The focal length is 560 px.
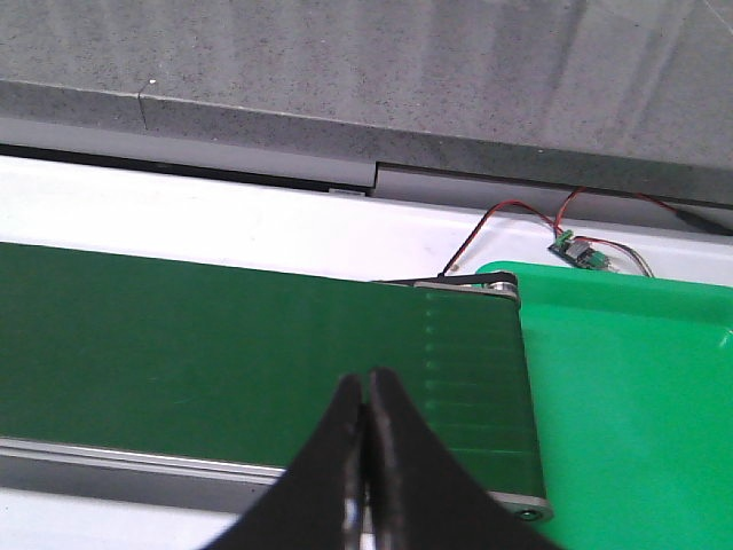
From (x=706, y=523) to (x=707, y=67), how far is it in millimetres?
545

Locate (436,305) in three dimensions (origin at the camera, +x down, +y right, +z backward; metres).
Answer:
(0.031, 0.053, -0.404)

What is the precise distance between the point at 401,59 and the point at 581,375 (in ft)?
1.266

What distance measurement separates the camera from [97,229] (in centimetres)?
52.7

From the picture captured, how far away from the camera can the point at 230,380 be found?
1.139 feet

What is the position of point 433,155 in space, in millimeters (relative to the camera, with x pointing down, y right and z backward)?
(-101, 68, -538)

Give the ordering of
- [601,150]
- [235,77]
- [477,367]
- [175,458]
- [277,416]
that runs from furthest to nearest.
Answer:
[235,77]
[601,150]
[477,367]
[277,416]
[175,458]

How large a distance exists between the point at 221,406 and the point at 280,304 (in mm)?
85

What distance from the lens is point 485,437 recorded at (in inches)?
13.20

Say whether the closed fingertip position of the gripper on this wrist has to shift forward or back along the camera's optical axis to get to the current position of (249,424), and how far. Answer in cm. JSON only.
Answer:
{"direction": "forward", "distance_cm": 21.2}

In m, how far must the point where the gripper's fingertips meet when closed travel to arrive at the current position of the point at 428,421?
0.235

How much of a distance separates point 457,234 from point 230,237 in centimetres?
22.2

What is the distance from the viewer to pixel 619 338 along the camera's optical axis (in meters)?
0.481

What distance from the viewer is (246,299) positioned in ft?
1.291

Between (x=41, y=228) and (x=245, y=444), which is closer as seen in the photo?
(x=245, y=444)

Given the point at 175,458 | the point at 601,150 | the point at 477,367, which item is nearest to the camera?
the point at 175,458

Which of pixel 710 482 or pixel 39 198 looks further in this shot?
pixel 39 198

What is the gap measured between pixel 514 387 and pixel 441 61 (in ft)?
1.343

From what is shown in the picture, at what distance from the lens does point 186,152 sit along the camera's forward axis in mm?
581

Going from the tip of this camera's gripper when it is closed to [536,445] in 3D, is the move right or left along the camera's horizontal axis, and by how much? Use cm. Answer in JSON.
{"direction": "right", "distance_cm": 10.0}

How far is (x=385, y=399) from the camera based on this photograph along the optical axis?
97 mm

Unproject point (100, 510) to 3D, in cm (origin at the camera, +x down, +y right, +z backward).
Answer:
(15.4, -16.2, -35.2)

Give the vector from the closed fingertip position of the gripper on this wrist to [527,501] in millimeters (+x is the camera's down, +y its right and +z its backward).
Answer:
(98, 87, -193)

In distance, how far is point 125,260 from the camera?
16.10 inches

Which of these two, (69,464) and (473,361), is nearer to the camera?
(69,464)

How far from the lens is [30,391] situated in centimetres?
33.0

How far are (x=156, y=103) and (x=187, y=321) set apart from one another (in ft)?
0.821
